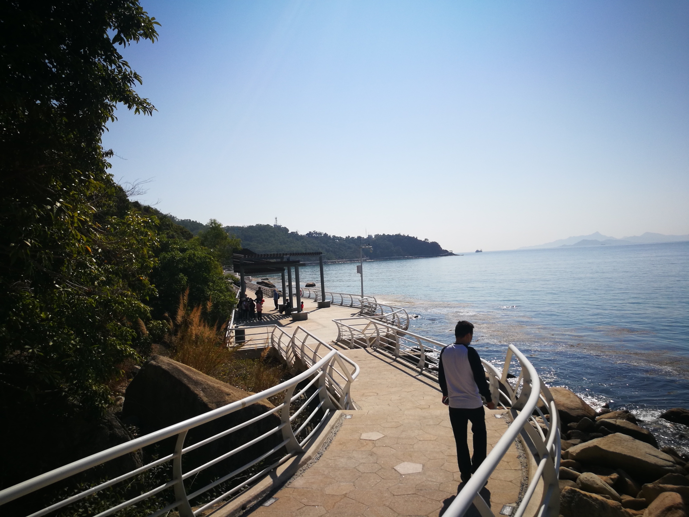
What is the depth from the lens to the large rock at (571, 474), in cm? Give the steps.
Opposite edges: (558, 470), (581, 473)
Actual span across the line of sight ≈ 33.5 cm
Span in pixels = sqrt((581 - 558)^2 + (473 - 470)^2) = 23 px
Focal length ≈ 420 px
Distance from the camera = focal length * actual span / span in pixels = 420 * 33.5 / 23 = 611.7 cm
